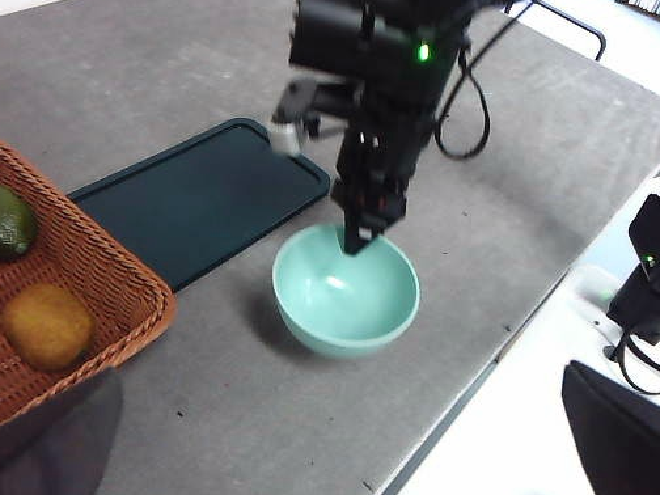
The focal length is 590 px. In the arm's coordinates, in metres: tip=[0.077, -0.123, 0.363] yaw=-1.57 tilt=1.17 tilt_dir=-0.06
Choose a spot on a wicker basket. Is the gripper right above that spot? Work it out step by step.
Wicker basket: pixel (111, 276)
Going straight down, the gripper lands: below the picture
Offset right in the picture ~ -0.162 m
Offset up in the picture ~ 0.272 m
Picture right, in the arm's axes = (cos(yaw), sin(yaw)) = (cos(-1.57), sin(-1.57)) = (0.001, -1.000)
Picture up, in the arm's axes = (-sin(yaw), cos(yaw)) = (1.000, 0.001)
Move = offset right * picture right + offset up * picture up = -0.162 * (0.001, -1.000) + 0.272 * (1.000, 0.001) = (0.272, 0.162) m
Goal = tip + move = (0.077, -0.123) + (0.272, 0.162) = (0.349, 0.039) m
Length of the move = sqrt(0.272**2 + 0.162**2) = 0.317 m
Lined up (within 0.02 m)? 0.317 >= 0.02, so no
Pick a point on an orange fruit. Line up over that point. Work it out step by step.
Orange fruit: pixel (47, 325)
Going straight down, the gripper lands: below the picture
Offset right in the picture ~ -0.192 m
Offset up in the picture ~ 0.212 m
Picture right, in the arm's axes = (cos(yaw), sin(yaw)) = (cos(-1.57), sin(-1.57)) = (0.001, -1.000)
Picture up, in the arm's axes = (-sin(yaw), cos(yaw)) = (1.000, 0.001)
Move = offset right * picture right + offset up * picture up = -0.192 * (0.001, -1.000) + 0.212 * (1.000, 0.001) = (0.212, 0.192) m
Goal = tip + move = (0.077, -0.123) + (0.212, 0.192) = (0.289, 0.069) m
Length of the move = sqrt(0.212**2 + 0.192**2) = 0.286 m
Lined up before moving (within 0.02 m)? 0.286 >= 0.02, so no
